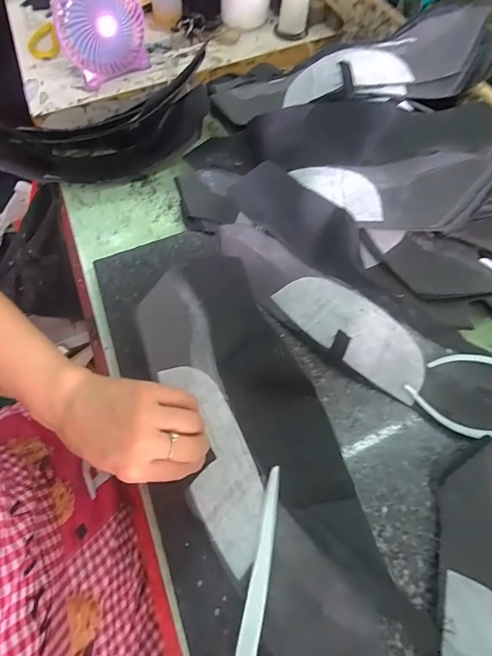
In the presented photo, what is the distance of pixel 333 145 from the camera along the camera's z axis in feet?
1.219

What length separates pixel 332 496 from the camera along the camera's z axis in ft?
1.134

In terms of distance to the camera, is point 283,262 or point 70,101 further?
point 70,101

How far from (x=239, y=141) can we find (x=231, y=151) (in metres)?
0.015

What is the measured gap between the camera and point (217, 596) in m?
0.315

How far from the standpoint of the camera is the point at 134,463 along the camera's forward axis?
26.9 centimetres

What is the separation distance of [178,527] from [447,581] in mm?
203

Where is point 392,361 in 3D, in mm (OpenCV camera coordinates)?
(130, 23, 362)

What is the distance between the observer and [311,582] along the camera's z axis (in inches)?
11.56

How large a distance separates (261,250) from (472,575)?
29.4 centimetres

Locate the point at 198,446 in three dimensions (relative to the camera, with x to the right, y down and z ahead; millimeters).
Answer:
(-41, 88, 305)

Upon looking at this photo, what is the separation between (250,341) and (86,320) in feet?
0.660

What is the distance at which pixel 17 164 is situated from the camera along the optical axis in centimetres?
40.3

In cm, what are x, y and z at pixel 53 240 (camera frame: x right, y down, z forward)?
(-29.5, -13.7, 50.1)

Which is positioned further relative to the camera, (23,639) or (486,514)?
(486,514)

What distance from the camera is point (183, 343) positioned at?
34.0 centimetres

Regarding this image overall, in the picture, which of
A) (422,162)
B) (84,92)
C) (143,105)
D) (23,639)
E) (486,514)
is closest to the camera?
(23,639)

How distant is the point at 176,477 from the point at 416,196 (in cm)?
33.7

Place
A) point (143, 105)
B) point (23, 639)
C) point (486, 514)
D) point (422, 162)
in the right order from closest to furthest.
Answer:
point (23, 639) < point (486, 514) < point (422, 162) < point (143, 105)

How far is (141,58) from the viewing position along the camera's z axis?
49.1 cm

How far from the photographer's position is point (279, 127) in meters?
0.379

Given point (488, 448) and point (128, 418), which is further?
point (488, 448)

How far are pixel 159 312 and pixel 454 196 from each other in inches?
11.80
